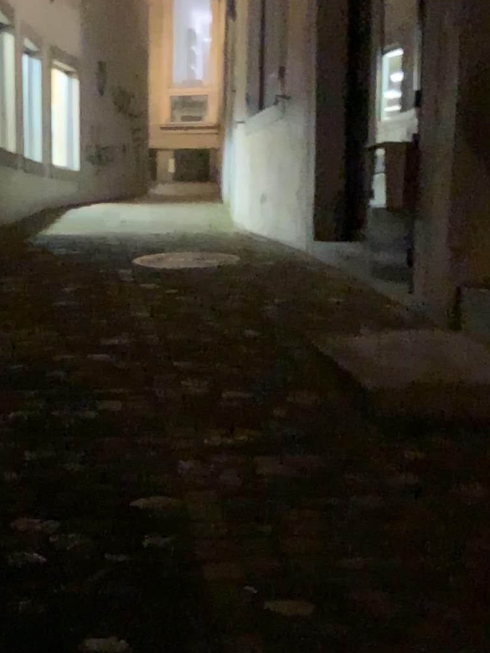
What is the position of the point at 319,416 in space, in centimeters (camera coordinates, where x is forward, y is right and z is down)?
(336, 24, 29)

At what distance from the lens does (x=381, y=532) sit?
257 cm

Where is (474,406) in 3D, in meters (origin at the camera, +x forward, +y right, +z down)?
(3.28, 0.72, 0.25)

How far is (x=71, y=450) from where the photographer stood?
118 inches

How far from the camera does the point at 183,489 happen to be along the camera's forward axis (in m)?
2.77

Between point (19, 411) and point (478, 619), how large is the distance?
1.70 meters

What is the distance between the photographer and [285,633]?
2.11 m

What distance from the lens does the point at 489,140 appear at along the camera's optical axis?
4515 millimetres

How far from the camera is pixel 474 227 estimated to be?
4582mm

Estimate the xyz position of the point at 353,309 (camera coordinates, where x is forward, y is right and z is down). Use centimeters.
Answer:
(499, 52, -8)

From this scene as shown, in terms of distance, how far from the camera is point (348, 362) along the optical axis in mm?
3860

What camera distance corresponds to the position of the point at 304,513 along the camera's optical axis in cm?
265

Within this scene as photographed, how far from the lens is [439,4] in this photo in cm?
463
